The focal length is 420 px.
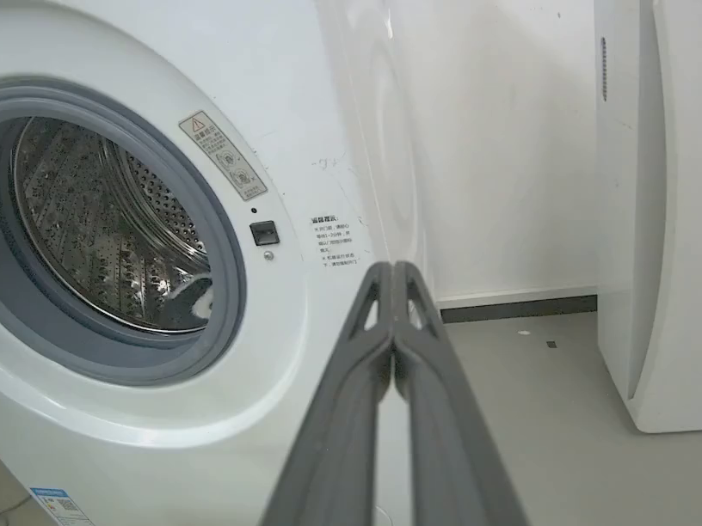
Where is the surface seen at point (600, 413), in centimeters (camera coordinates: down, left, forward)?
(25.2, -41.5, 67.1)

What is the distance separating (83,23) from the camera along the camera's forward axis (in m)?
0.328

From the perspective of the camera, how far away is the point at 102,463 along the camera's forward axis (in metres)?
0.581

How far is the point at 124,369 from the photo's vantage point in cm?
51.6

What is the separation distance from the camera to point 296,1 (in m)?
0.277

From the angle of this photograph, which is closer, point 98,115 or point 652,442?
point 98,115

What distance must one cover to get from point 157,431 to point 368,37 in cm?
53.5

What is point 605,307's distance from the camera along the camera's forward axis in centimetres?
67.0

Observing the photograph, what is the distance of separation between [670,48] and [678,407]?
0.489m

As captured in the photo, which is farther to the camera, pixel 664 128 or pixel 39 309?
pixel 39 309

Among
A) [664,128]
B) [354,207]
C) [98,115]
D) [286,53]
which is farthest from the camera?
[664,128]

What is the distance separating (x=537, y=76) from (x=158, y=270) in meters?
0.729

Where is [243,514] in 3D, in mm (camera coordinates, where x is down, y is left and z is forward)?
(335, 142, 579)

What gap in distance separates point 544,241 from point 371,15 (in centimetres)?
57.7

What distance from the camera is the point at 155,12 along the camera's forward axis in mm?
300

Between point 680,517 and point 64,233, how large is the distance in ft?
3.014

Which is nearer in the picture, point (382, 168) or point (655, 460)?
point (382, 168)

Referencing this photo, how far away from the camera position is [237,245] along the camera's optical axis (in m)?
0.403

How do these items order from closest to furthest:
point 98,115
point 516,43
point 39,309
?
point 98,115 < point 39,309 < point 516,43

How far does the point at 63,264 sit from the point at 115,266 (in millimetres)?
86

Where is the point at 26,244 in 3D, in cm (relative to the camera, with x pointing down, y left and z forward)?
(-2.4, 40.7, 55.5)

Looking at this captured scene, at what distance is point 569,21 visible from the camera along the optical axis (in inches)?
26.57

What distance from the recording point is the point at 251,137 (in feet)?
1.072
